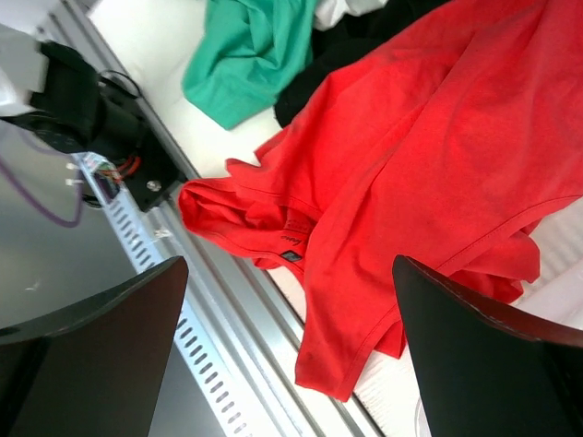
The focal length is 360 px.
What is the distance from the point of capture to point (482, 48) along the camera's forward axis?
25.7cm

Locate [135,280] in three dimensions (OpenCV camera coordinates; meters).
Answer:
(-0.050, 0.020, 0.114)

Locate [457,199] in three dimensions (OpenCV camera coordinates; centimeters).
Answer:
(11.5, -1.3, 25.0)

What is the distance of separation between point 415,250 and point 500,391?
195 mm

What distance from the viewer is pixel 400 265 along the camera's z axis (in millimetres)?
143

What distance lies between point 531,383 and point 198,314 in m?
0.352

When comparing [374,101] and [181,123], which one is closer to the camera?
[374,101]

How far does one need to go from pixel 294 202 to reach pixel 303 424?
201 mm

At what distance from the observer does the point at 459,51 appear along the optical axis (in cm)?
27.4

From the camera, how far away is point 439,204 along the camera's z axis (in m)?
0.253

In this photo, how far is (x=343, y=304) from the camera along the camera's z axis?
29.6 centimetres

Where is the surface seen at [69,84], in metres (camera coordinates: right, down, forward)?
(-0.201, -0.121, 0.324)

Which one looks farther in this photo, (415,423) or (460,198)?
(415,423)

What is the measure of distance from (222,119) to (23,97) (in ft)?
0.579

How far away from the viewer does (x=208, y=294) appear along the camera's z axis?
0.378 m

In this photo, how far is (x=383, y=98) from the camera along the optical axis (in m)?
0.276

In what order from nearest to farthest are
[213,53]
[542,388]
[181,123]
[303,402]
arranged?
1. [542,388]
2. [303,402]
3. [213,53]
4. [181,123]

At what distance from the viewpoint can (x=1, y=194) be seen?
54.3cm

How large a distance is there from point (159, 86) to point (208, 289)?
0.892 feet

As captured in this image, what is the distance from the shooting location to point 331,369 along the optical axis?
0.961 ft

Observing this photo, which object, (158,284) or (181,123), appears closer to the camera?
(158,284)

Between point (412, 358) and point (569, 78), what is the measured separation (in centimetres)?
23.7

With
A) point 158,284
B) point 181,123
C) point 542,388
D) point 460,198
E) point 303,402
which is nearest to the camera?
point 542,388
